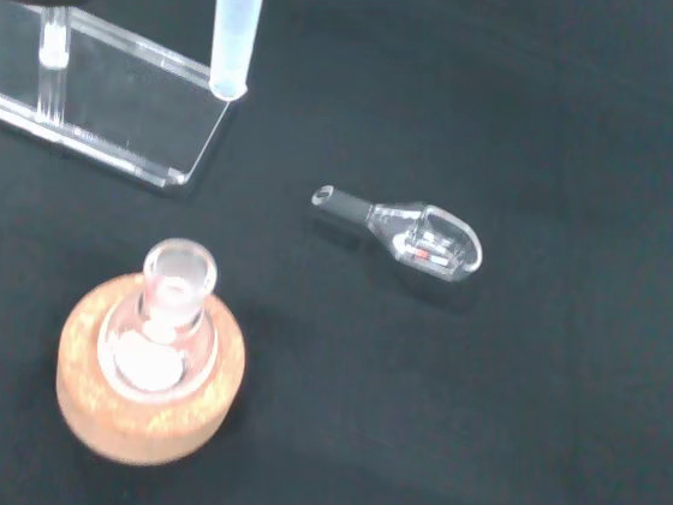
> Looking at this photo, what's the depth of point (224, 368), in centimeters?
~31.1 centimeters.
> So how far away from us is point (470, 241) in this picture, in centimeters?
~44.3 centimeters.
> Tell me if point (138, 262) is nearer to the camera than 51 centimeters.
Yep.
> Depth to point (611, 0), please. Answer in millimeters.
~736 millimeters.
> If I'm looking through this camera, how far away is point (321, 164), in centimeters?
~46.2 centimeters.
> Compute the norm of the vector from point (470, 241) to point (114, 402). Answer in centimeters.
~23.8 centimeters.
